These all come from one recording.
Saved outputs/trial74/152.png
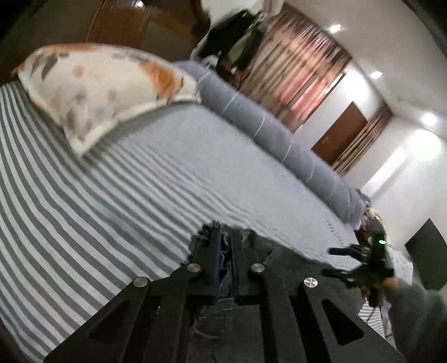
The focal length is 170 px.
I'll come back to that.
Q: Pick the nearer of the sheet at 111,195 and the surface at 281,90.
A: the sheet at 111,195
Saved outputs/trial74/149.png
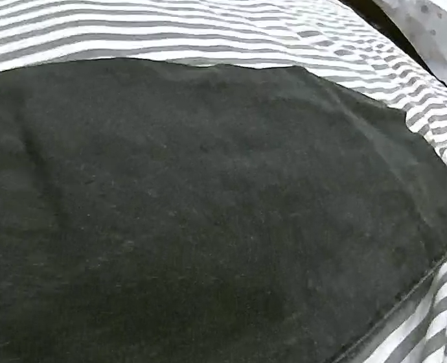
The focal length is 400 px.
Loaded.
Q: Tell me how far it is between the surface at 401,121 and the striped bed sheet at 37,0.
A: 32.9 centimeters
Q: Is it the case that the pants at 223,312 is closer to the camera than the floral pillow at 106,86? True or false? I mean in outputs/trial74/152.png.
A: true
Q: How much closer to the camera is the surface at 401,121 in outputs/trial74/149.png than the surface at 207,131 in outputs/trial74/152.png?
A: 14.9 centimeters
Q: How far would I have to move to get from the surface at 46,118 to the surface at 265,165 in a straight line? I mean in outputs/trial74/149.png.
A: 11.7 centimeters
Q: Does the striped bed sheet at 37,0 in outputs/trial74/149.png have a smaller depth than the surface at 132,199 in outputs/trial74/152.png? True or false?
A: false
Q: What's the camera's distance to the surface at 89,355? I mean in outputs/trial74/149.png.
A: 11.8 centimeters
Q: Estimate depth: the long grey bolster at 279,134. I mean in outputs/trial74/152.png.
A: 81.0 centimeters
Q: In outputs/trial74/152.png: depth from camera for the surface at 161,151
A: 29.5 centimeters
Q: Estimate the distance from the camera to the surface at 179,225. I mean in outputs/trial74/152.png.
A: 21.4 centimeters
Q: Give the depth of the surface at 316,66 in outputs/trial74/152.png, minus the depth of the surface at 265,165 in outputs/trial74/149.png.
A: 214.7 centimeters
